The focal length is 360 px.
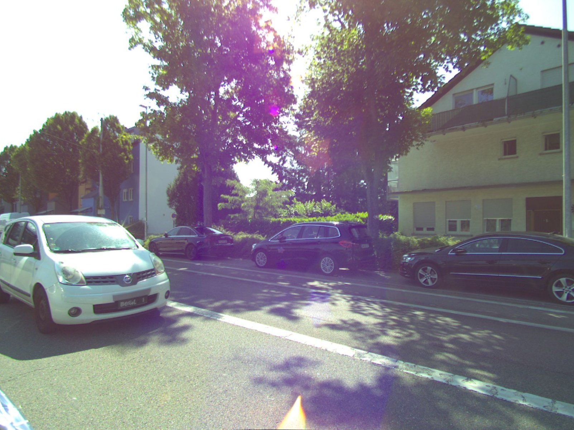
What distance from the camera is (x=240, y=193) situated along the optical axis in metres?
24.7

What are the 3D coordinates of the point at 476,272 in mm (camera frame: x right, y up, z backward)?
(4290, -1265, -8262)

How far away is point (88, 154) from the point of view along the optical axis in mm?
31625

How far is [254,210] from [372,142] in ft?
35.3

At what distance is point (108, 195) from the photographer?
32.5 meters

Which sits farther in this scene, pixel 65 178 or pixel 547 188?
pixel 65 178

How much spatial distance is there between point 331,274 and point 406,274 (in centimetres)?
221

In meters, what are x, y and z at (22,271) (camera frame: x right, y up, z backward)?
(-3.90, -0.80, -5.14)

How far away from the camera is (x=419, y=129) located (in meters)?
11.9

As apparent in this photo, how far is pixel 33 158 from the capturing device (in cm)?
3639

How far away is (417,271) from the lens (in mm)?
9185

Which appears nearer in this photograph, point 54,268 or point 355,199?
point 54,268

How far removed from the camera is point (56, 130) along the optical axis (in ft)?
124

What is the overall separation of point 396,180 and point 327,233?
41.2 feet

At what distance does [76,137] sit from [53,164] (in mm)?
4078

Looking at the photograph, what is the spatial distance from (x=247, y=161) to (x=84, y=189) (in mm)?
30894

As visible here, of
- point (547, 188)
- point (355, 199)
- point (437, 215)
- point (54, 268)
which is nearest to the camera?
point (54, 268)

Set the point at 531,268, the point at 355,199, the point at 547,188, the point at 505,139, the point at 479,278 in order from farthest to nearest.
the point at 355,199, the point at 505,139, the point at 547,188, the point at 479,278, the point at 531,268

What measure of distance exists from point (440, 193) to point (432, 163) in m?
1.71

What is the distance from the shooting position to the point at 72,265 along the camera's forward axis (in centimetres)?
493

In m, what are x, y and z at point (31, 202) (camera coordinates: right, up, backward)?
(-33.79, 1.63, -46.15)

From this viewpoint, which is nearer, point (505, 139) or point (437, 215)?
point (505, 139)

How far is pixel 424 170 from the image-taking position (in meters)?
19.8
